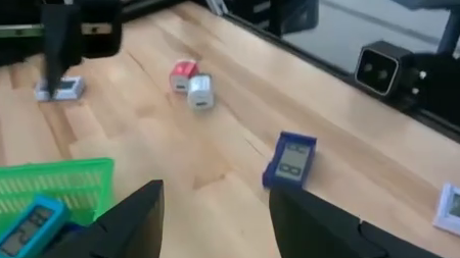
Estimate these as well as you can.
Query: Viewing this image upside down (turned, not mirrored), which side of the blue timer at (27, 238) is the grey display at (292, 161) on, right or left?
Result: left
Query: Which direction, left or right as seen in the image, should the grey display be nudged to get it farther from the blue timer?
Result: right
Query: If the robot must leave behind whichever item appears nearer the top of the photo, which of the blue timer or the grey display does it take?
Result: the blue timer
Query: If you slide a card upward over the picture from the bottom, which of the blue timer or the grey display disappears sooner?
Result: the blue timer
